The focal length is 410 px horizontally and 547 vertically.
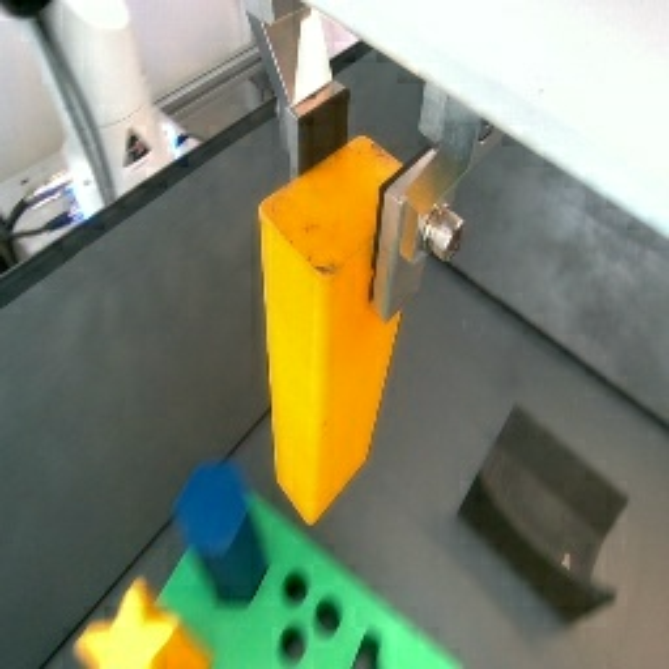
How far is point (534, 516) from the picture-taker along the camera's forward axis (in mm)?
411

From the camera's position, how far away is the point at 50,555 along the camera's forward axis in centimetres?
35.3

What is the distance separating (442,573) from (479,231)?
1.120ft

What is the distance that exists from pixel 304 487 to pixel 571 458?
1.062 ft

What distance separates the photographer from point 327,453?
0.664ft

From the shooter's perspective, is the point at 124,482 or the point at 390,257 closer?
the point at 390,257

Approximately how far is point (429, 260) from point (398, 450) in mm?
239

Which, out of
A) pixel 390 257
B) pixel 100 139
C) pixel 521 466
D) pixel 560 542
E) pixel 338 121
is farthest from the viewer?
pixel 100 139

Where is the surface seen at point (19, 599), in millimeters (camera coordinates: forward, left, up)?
(341, 258, -165)

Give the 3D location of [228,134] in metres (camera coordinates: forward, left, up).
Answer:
(0.450, 0.108, 0.168)

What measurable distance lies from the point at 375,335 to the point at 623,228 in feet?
1.520

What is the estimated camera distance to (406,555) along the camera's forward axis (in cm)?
40.0

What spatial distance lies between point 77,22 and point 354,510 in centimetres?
48.3

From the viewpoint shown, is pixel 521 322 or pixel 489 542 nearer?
pixel 489 542

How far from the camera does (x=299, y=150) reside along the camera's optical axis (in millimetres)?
142

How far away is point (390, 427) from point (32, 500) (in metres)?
0.347

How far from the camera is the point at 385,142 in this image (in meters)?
0.567

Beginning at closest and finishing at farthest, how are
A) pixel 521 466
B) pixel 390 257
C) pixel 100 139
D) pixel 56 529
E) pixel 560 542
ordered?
pixel 390 257
pixel 56 529
pixel 560 542
pixel 521 466
pixel 100 139

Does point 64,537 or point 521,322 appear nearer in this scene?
point 64,537

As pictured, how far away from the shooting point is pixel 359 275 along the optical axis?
0.140 metres

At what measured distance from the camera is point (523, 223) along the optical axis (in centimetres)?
53.3

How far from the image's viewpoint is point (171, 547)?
15.83 inches

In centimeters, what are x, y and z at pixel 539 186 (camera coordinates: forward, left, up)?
(52.6, -27.6, 14.6)
